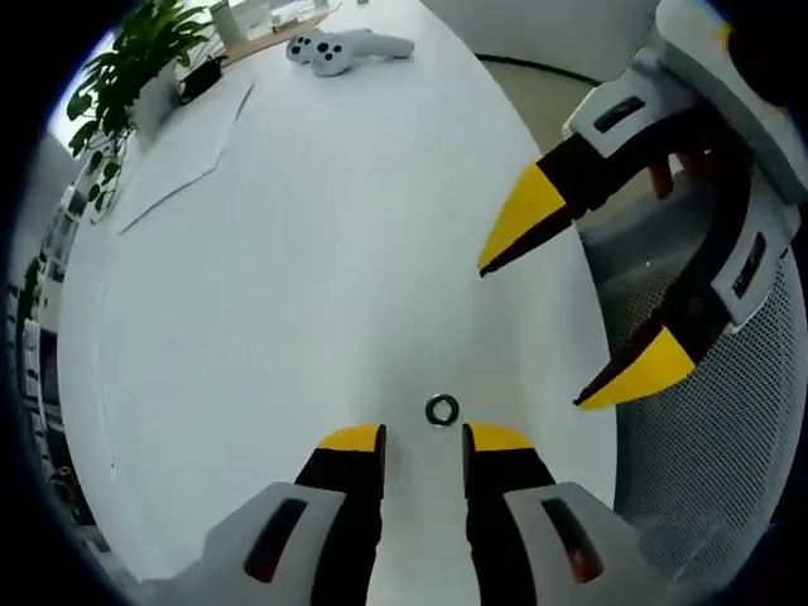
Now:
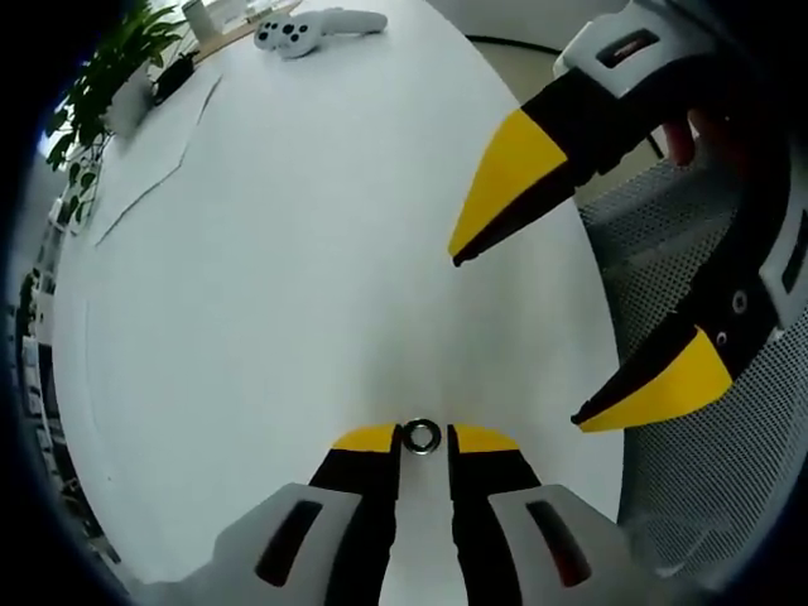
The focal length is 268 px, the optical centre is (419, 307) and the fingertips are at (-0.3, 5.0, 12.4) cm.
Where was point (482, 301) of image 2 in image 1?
[494, 304]
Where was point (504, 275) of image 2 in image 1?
[513, 284]
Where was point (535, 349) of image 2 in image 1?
[537, 345]
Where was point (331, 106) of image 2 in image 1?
[361, 125]
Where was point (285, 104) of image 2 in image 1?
[317, 118]
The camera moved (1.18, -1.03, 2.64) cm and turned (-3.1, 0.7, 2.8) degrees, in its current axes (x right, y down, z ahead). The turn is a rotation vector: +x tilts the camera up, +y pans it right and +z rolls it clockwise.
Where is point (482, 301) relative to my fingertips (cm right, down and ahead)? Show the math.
In image 1: (494, 304)
Lens distortion: small
With the camera's turn undone = (494, 304) rotated by (3.1, -0.7, -2.8) degrees = (490, 286)
Disparity in y = 286 - 301 = -15 px
Pixels from centre = 286 - 307 = -21 px
Depth = (focal length * move down - pixels from centre * move ahead) / disparity = (268 * (-1.03) - (-21) * 2.64) / (-15) = (-276.04 - (-55.44)) / (-15) = -220.6 / (-15) = 14.7 cm
Right of the camera = (x - centre x) * depth / focal length = (482 - 419) * 14.7 / 268 = 3.5 cm
Down from the camera = (y - centre y) * depth / focal length = (301 - 307) * 14.7 / 268 = -0.3 cm
From the fingertips = (right, down, depth) - fingertips = (3.5, -0.3, 14.7) - (-0.3, 5.0, 12.4) = (3.8, -5.3, 2.3) cm
Would the fingertips close on that exact spot? no
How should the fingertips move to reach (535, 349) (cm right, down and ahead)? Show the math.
In image 1: (537, 345)
Lens distortion: small
With the camera's turn undone = (537, 345) rotated by (3.1, -0.7, -2.8) degrees = (534, 324)
Disparity in y = 324 - 349 = -25 px
Pixels from centre = 324 - 307 = 17 px
Depth = (focal length * move down - pixels from centre * move ahead) / disparity = (268 * (-1.03) - 17 * 2.64) / (-25) = (-276.04 - 44.88) / (-25) = -320.92 / (-25) = 12.8 cm
Right of the camera: about 6.0 cm
Down from the camera: about 2.1 cm
From the fingertips = (right, down, depth) - fingertips = (6.0, 2.1, 12.8) - (-0.3, 5.0, 12.4) = (6.3, -2.9, 0.4) cm
Would the fingertips close on that exact spot? no
